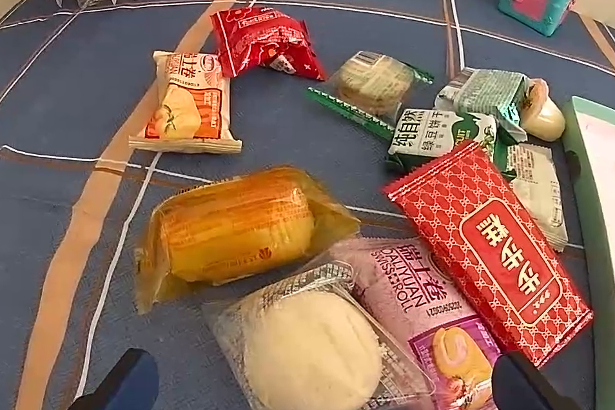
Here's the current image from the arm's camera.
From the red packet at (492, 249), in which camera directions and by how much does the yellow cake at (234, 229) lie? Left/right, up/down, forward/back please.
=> left by 11.6 centimeters, up by 0.9 centimeters, back by 0.1 centimeters
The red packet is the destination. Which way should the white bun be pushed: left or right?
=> right
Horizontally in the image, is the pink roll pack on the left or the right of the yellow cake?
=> right
